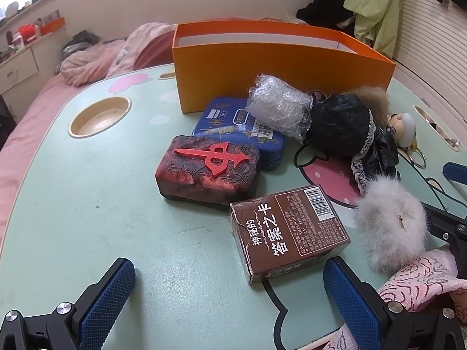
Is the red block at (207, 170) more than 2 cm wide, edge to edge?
Yes.
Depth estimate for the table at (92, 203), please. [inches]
Approx. 5.6 in.
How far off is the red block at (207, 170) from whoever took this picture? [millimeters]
Approx. 122 mm.
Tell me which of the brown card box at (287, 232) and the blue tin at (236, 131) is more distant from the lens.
The blue tin.
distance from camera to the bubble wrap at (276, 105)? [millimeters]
Approx. 135 mm.
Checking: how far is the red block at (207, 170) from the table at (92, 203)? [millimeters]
Approx. 92 mm.
